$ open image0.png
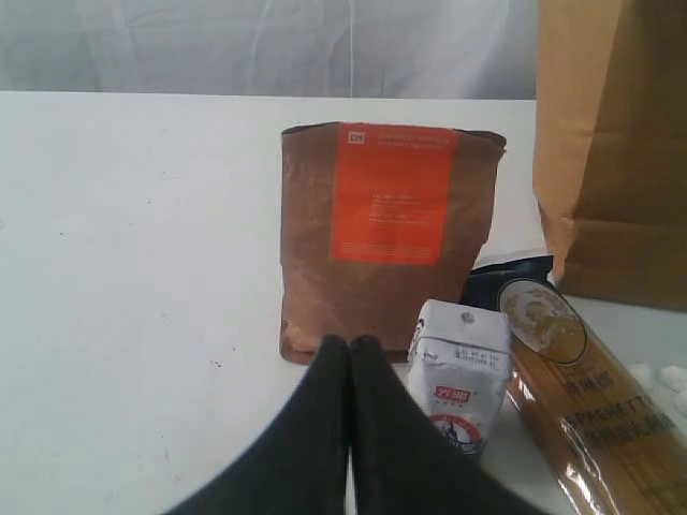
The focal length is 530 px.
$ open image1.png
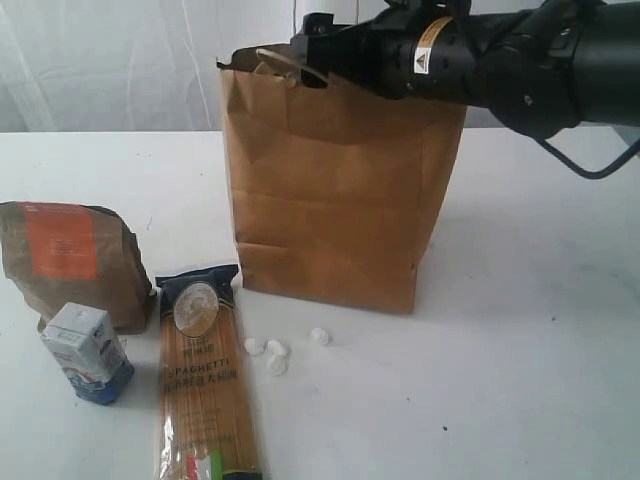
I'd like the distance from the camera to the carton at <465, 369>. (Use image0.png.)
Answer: 0.249 meters
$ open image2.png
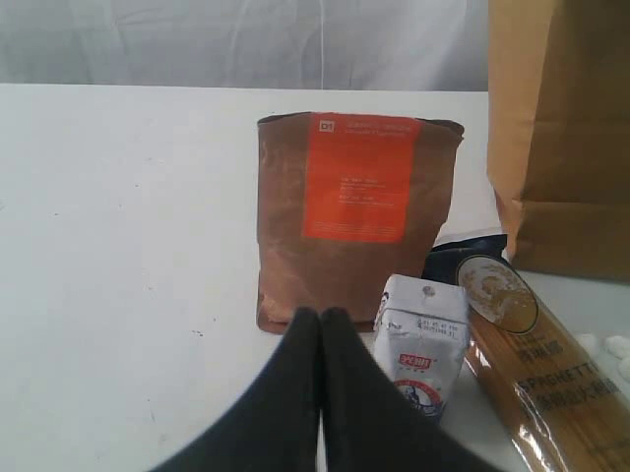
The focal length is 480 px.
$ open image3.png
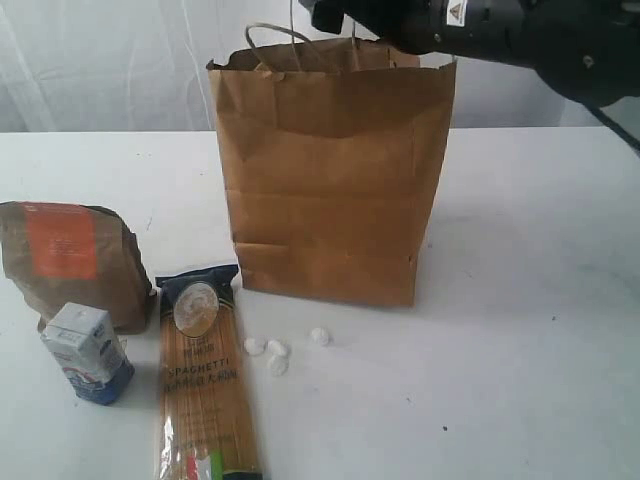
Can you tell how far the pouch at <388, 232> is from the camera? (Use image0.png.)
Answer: 0.307 meters
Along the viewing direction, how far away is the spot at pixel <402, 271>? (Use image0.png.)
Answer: 0.317 meters
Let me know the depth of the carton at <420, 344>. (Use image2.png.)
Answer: 0.252 meters
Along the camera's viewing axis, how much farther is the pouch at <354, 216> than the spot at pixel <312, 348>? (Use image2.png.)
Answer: 0.214 meters
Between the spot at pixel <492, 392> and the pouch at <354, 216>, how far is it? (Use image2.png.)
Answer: 0.150 meters
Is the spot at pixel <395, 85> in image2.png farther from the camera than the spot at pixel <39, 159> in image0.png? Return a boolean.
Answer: true
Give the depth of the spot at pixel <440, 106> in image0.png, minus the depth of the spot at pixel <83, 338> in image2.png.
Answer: 0.369 meters
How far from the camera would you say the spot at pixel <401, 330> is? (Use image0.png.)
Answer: 0.348 meters
